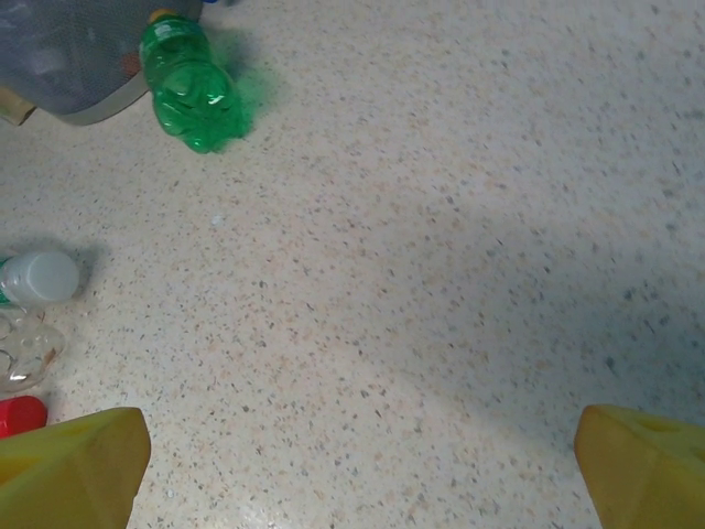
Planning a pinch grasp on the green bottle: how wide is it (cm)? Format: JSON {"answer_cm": 5.2}
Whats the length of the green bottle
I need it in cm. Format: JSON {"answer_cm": 10.8}
